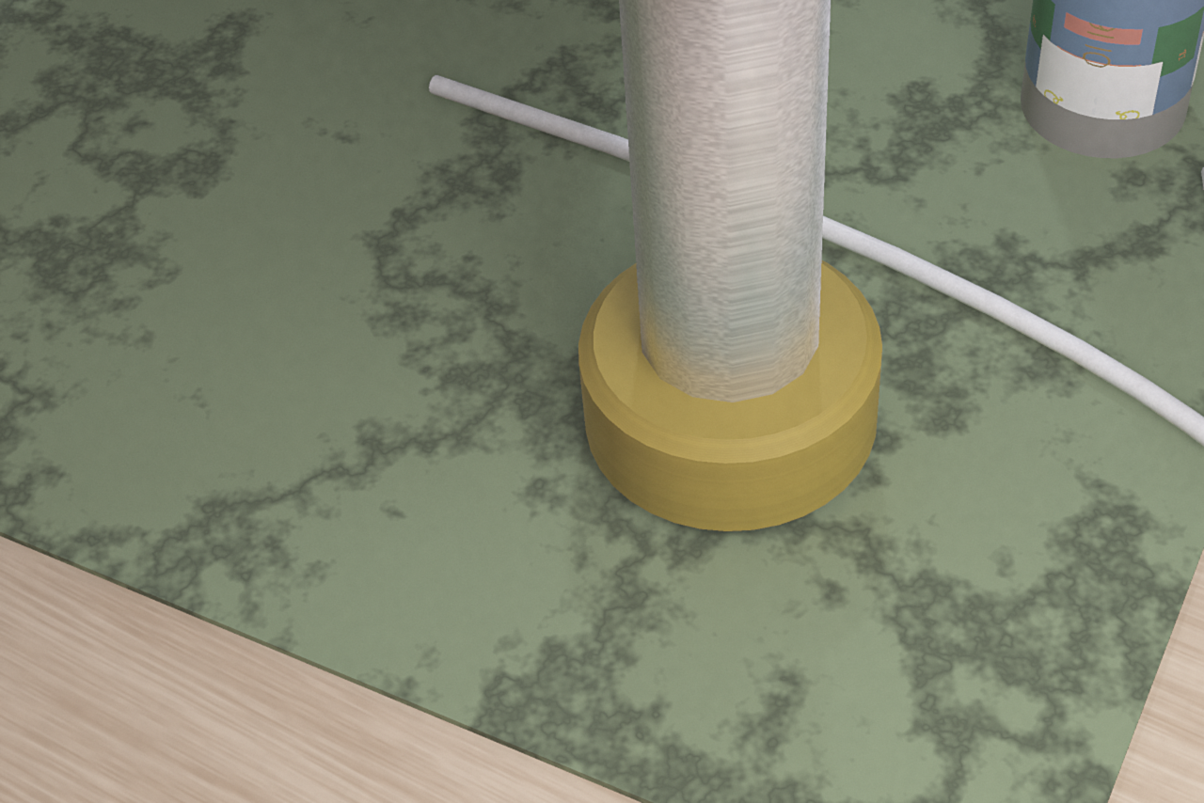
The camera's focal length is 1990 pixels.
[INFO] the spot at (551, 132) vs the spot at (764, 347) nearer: The spot at (764, 347).
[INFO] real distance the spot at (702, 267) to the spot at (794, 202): 2.6 centimeters.
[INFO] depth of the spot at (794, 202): 43.9 centimeters.
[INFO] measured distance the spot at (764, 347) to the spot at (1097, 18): 15.3 centimeters.
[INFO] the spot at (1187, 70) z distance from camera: 56.4 centimeters.
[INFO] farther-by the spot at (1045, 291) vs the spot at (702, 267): 9.8 centimeters.
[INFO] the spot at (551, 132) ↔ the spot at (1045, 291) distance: 15.4 centimeters.
